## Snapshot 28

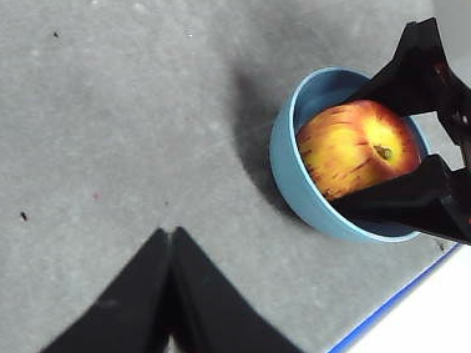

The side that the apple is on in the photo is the right.
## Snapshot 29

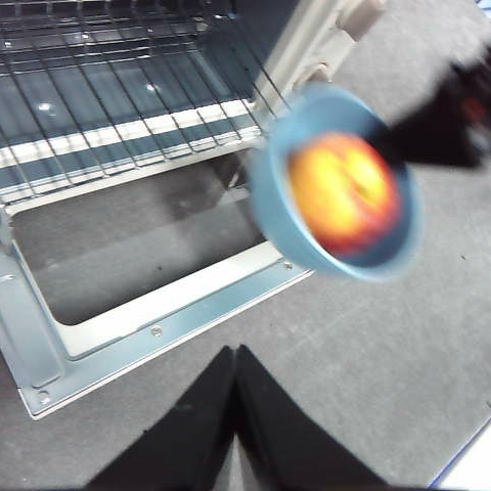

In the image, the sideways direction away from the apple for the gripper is left.
